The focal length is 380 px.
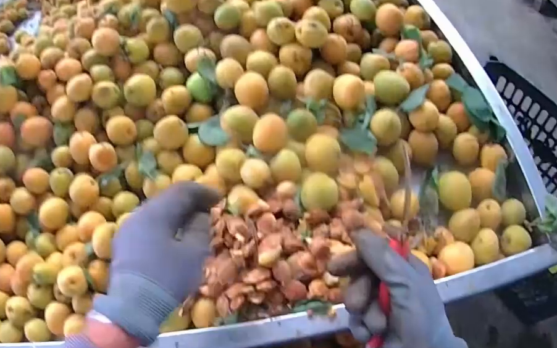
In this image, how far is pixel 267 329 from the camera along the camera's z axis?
0.363 metres

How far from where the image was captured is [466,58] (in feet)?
1.730

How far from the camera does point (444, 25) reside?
1.839 ft

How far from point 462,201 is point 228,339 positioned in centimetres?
32.5

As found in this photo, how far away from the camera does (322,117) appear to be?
0.498 meters

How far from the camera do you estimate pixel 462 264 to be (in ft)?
1.302

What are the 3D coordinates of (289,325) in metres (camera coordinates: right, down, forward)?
(0.015, 0.151, 0.363)

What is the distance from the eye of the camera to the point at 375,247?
0.947 ft

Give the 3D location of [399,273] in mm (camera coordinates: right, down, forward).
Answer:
(95, 72, 275)

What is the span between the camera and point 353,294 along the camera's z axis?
0.289 m

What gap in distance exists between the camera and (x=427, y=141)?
0.476 metres

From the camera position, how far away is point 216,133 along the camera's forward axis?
19.79 inches

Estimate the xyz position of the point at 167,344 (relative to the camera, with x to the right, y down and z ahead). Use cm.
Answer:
(-11.1, 18.0, 35.9)
